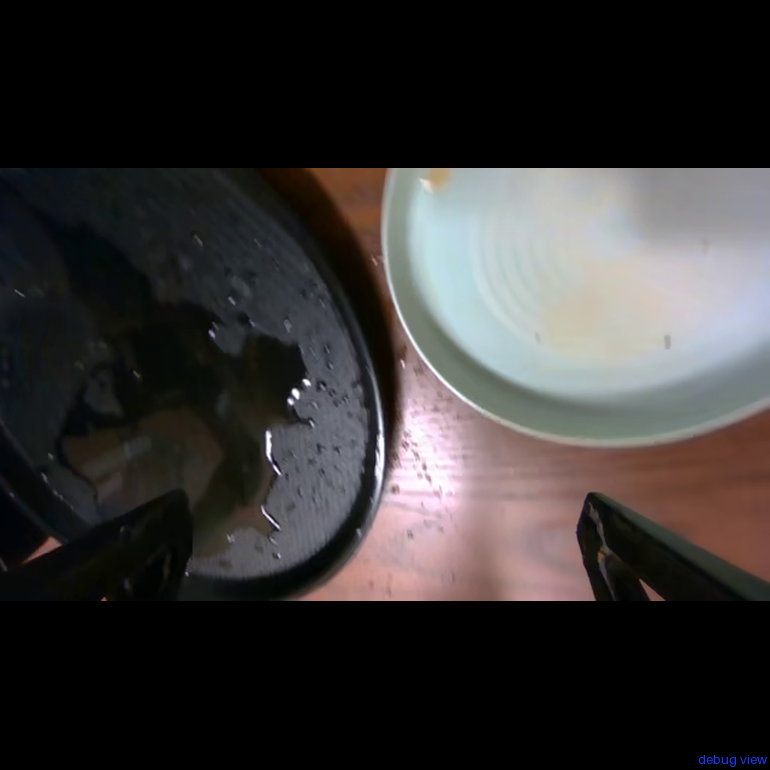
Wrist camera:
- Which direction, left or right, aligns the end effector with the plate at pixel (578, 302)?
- right
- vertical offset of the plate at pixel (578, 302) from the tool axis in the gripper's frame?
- up: 2.9cm
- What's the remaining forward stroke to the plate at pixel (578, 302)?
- 11.3cm
